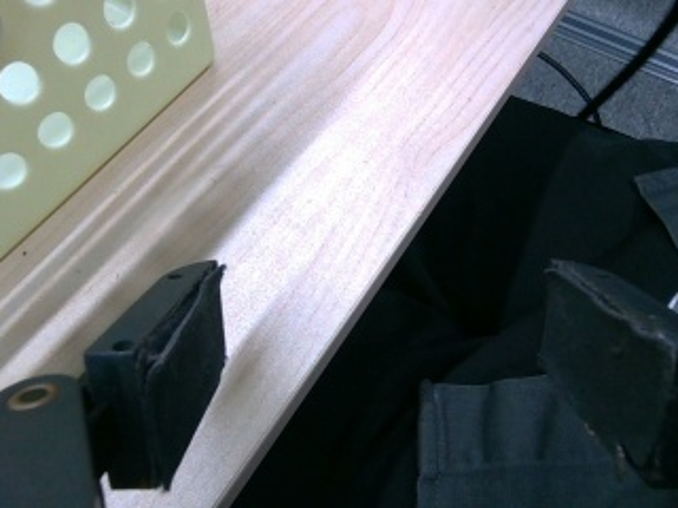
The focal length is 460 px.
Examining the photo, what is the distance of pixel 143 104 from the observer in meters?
0.136

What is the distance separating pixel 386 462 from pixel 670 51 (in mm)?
1399

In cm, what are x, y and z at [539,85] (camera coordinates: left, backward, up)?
(-48.9, -111.2, 41.2)

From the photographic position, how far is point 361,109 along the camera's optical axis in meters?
0.149

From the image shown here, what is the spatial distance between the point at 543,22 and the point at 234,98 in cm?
11.7

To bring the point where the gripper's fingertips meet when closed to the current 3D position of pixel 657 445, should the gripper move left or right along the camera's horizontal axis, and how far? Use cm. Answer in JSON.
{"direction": "right", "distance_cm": 3.5}

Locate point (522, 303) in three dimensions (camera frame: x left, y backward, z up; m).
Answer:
(-0.105, -0.262, -0.029)

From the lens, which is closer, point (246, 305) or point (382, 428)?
point (246, 305)

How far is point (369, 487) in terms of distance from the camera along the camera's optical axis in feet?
0.663

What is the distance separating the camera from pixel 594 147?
28.1cm

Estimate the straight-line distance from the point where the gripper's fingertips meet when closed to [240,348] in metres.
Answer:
0.039

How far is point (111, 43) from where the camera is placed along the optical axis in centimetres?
11.6

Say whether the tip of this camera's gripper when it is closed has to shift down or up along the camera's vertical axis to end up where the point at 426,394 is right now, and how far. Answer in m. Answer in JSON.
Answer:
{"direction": "down", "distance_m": 0.058}

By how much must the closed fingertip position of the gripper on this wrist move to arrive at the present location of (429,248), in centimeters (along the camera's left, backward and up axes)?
(-4.5, -17.5, 1.1)

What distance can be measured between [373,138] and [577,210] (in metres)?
0.175

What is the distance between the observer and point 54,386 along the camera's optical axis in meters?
0.062

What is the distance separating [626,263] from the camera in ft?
0.784

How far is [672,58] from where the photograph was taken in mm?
1147

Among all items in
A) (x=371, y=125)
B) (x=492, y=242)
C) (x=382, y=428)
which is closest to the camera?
(x=371, y=125)

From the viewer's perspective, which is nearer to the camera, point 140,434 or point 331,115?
point 140,434

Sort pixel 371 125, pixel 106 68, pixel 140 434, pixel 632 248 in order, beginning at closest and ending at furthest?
pixel 140 434
pixel 106 68
pixel 371 125
pixel 632 248

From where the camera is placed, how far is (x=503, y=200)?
280 mm

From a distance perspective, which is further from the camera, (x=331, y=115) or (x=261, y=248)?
(x=331, y=115)

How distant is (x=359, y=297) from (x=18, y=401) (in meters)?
0.078

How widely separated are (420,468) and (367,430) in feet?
0.093

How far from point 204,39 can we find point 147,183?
0.050 m

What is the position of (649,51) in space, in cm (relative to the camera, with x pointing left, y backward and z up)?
(-78.4, -114.1, 51.2)
